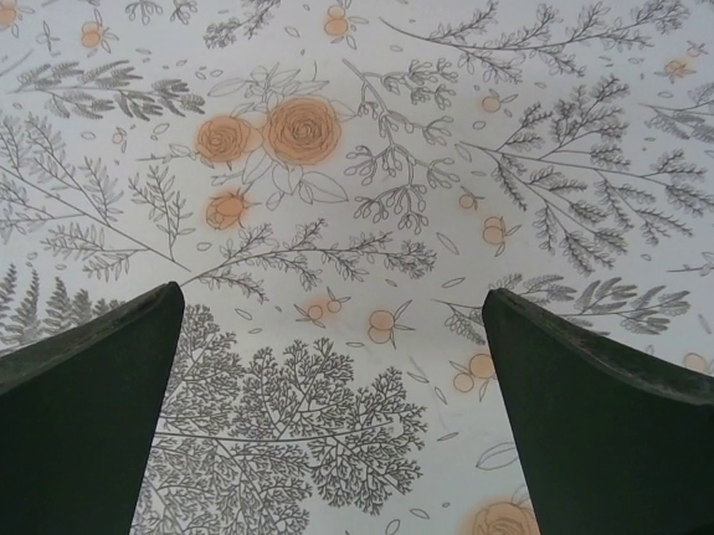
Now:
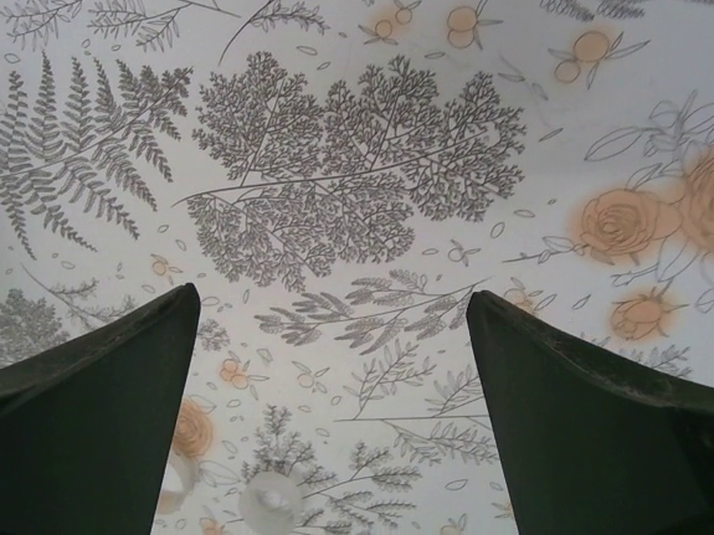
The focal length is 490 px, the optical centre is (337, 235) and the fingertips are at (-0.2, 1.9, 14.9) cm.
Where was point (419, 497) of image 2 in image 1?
out of view
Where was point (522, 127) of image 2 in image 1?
[423, 424]
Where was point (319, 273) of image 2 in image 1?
out of view
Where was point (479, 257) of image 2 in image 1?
out of view
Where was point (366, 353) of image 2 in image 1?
out of view
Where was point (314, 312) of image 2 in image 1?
out of view
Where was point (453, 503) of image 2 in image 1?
out of view
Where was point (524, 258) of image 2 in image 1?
out of view
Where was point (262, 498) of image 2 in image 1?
out of view
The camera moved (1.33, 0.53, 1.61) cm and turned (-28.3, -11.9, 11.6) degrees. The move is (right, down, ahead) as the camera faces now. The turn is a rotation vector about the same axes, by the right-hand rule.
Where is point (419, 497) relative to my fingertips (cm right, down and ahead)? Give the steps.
Match in image 1: out of view, so can't triangulate
Depth: about 24.2 cm
Right of the camera: about 4.1 cm
Down from the camera: about 13.1 cm
Offset = (right, down, depth) - fingertips = (4.1, 13.1, 24.2) - (-0.2, 1.9, 14.9) = (4.3, 11.2, 9.3) cm
Between the fingers? no
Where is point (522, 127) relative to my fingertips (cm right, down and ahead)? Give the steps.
Match in image 1: (423, 424)
Lens distortion: small, but the shift is too small to rely on once the turn is undone
Depth: about 19.0 cm
Right of the camera = (x - centre x) * depth / focal length = (522 - 337) * 19.0 / 490 = 7.2 cm
Down from the camera = (y - centre y) * depth / focal length = (127 - 235) * 19.0 / 490 = -4.2 cm
Offset = (right, down, depth) - fingertips = (7.2, -4.2, 19.0) - (-0.2, 1.9, 14.9) = (7.4, -6.1, 4.1) cm
Between the fingers? no
